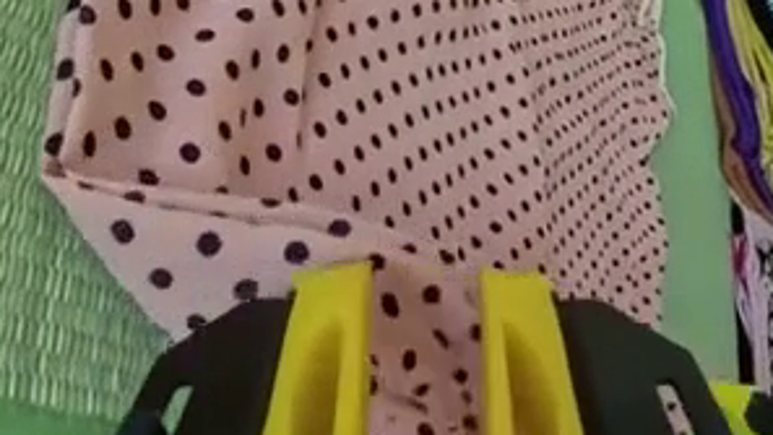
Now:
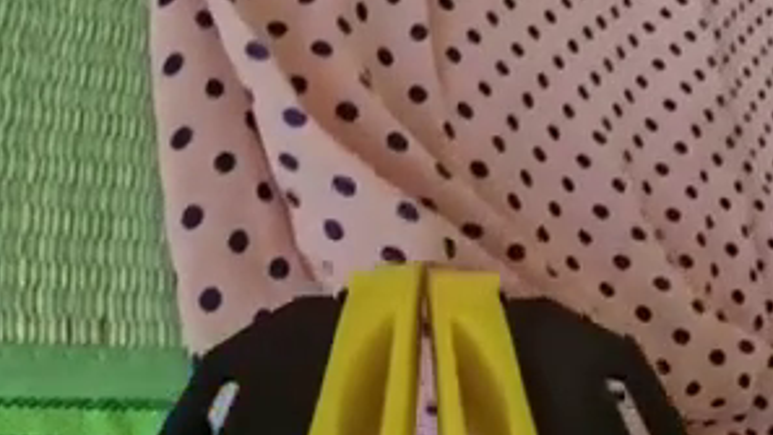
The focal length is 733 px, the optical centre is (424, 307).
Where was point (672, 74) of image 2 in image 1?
[502, 200]
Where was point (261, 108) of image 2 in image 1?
moved
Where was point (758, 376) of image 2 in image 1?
out of view
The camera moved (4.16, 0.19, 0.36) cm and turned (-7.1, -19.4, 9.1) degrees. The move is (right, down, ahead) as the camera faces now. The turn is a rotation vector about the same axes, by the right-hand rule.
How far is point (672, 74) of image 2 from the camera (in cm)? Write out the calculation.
In image 1: (502, 200)
Lens distortion: too large to triangulate
Estimated depth ≈ 45.3 cm
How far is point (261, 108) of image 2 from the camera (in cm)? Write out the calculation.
In image 1: it moved, so can't triangulate
Estimated depth ≈ 26.8 cm
